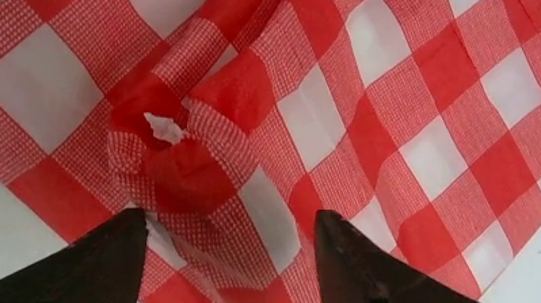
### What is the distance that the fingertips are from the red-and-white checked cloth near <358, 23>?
The gap is 4.3 in.

